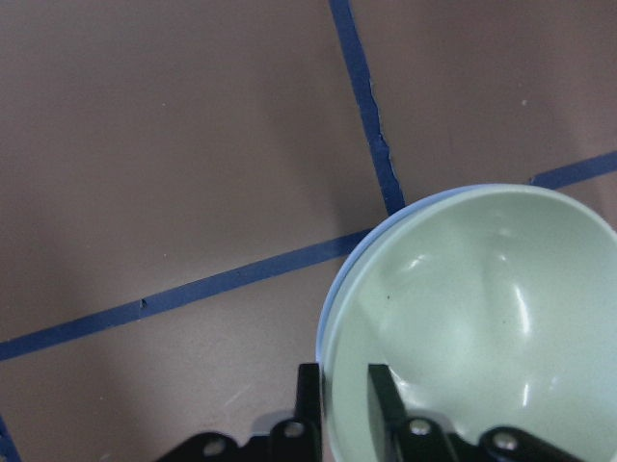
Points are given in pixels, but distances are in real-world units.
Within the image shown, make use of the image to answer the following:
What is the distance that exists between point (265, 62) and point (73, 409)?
0.21 metres

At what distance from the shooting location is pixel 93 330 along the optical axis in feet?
0.78

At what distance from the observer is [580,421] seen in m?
0.19

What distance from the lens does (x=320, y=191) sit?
0.742 feet

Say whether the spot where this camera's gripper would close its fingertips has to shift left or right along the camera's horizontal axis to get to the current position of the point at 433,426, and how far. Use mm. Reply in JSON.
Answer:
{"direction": "right", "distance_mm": 19}

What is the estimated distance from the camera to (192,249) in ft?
0.76

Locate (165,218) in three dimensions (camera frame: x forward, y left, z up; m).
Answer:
(0.227, 0.074, 0.007)

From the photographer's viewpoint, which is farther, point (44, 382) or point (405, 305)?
point (44, 382)

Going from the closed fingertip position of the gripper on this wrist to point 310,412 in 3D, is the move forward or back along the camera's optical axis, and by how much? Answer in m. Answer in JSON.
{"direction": "back", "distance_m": 0.036}

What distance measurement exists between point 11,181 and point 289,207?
14.0cm

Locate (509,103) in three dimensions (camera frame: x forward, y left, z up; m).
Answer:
(0.221, -0.098, 0.063)

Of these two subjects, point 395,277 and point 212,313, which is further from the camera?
point 212,313

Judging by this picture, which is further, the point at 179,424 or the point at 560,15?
the point at 179,424

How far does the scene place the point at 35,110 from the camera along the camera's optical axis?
0.22m

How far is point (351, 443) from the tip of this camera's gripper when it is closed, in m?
0.03

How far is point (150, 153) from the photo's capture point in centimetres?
22.2

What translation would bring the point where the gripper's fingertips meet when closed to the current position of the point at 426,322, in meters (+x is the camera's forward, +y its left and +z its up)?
(0.059, -0.045, 0.013)

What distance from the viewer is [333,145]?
0.22 m

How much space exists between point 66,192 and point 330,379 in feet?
0.53

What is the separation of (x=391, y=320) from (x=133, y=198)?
142 mm

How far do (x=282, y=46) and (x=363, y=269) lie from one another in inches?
4.62

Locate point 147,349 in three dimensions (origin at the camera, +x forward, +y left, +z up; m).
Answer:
(0.238, 0.086, -0.063)

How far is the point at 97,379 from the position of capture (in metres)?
0.24

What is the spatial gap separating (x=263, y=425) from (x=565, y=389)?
0.495 ft

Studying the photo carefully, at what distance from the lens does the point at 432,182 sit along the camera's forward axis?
0.742 ft
